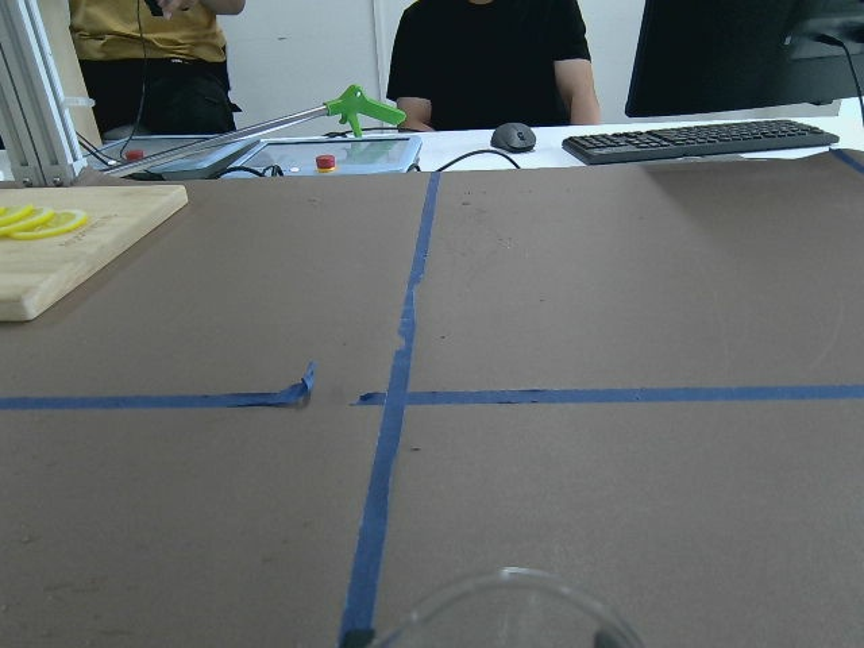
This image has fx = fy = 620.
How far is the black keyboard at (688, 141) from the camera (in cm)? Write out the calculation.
Actual span ≈ 44.2 cm
Opposite edges: (568, 151), (821, 130)
Span in the image = √((821 − 568)² + (151 − 130)²) = 254 px
Distance from the camera = focal length × actual span / span in the image = 620 × 44.2 / 254 = 107.9 cm
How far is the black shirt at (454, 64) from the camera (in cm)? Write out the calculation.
Actual span ≈ 40.1 cm
Opposite edges: (392, 64), (552, 64)
Span in the image = 552 − 392 = 160 px
Distance from the camera = focal length × actual span / span in the image = 620 × 40.1 / 160 = 155.4 cm
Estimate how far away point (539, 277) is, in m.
0.42
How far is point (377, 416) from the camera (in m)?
0.29
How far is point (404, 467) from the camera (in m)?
0.26
